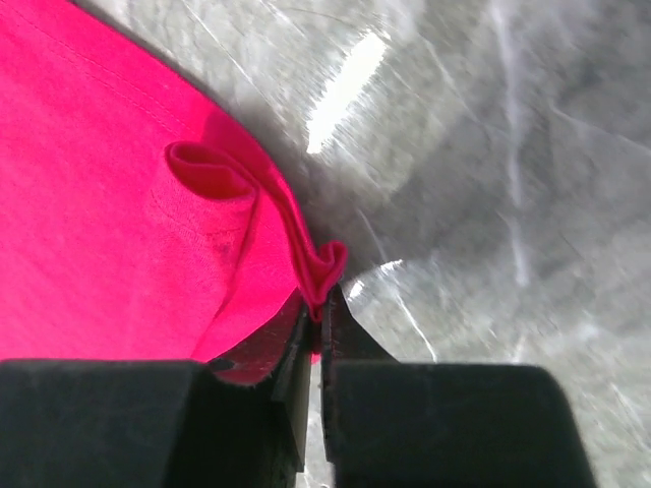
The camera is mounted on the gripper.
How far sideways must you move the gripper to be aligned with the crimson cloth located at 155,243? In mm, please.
Left: 78 mm.
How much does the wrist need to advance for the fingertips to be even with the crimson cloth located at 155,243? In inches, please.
1.4 in.
